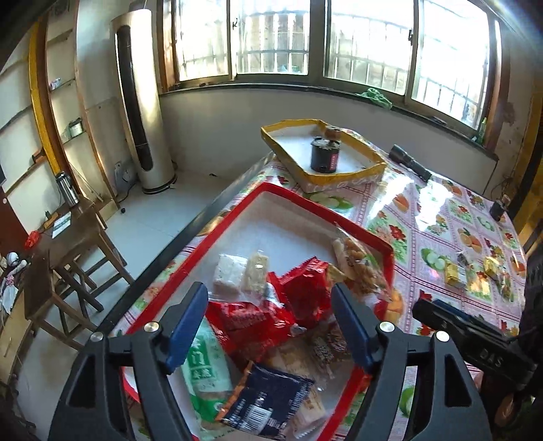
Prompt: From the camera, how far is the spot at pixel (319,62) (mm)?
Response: I'd estimate 1012 millimetres.

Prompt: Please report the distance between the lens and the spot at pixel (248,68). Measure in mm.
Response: I'd estimate 1286 millimetres.

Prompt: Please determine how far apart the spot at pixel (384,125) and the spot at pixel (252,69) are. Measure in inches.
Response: Roughly 42.2 inches.

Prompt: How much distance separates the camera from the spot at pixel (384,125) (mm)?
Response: The camera is 1007 millimetres from the spot at pixel (384,125).

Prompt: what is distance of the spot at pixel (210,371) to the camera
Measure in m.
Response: Maybe 0.141 metres.

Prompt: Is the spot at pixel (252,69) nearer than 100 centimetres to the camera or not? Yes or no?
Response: No

